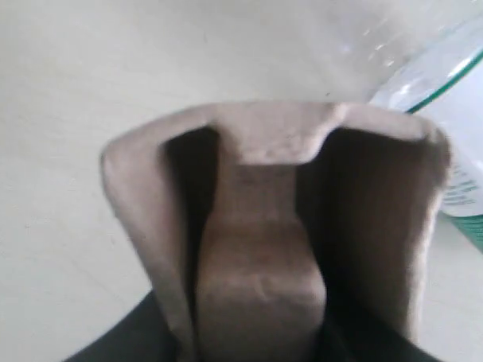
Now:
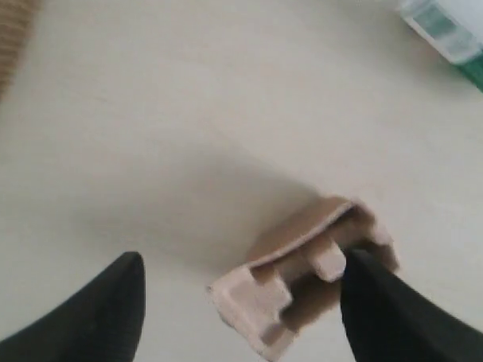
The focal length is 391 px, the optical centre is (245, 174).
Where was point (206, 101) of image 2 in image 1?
[62, 220]
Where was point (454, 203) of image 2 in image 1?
out of view
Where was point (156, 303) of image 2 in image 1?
out of view
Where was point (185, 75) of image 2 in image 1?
[31, 179]
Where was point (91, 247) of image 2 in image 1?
out of view
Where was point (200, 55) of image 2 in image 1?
[58, 149]
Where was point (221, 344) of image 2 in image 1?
out of view
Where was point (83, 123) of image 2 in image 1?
out of view
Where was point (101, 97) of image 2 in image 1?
out of view
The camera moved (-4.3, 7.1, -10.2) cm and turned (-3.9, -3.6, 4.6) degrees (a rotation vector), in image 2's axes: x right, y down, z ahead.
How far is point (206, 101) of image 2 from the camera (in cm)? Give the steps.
In image 1: (62, 220)
Lens distortion: small
Without the rotation = (62, 220) rotated by (3.9, 3.6, -4.6) degrees = (95, 205)
Parallax in x = 95 − 206 = -111 px
Pixels from centre = 95 − 245 = -150 px
Depth = (focal length × move right − pixels from centre × move ahead) / parallax = (391 × (-4.3) − (-150) × (-10.2)) / (-111) = (-1681.3 − 1530) / (-111) = -3211.3 / (-111) = 28.9 cm
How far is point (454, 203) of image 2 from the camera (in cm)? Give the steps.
In image 1: out of view, so can't triangulate
Depth ≈ 31.3 cm
